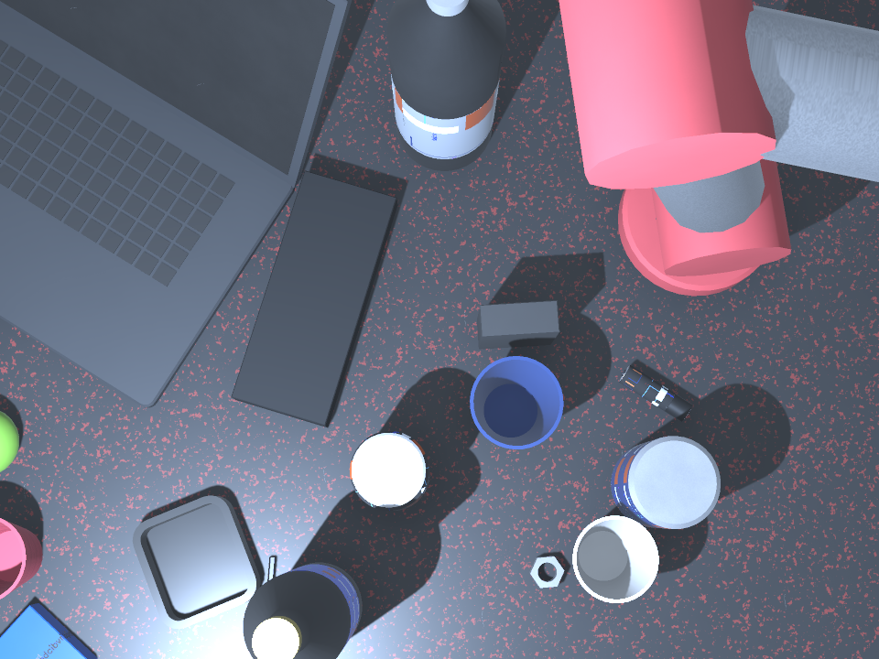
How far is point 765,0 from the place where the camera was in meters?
1.186

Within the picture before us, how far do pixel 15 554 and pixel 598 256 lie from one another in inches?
22.74

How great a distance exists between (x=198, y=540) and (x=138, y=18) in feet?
1.490

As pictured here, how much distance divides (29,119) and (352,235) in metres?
0.316

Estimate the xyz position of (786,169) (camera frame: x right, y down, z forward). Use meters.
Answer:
(0.317, -0.146, 1.163)

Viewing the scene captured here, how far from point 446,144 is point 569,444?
11.24 inches

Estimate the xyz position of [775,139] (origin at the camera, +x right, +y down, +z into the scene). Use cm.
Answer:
(17.9, -10.1, 67.8)

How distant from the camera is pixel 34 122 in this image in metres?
1.154

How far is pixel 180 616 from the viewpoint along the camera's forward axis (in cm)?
110.2

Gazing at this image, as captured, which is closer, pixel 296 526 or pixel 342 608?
pixel 342 608

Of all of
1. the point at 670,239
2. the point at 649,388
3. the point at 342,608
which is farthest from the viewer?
the point at 649,388

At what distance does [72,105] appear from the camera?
1.157m

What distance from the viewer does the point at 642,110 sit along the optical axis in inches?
25.91

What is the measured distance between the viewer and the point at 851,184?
116.2 centimetres

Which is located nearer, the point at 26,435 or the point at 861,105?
the point at 861,105

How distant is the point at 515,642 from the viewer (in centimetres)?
110.3

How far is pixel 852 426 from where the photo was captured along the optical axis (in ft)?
3.708
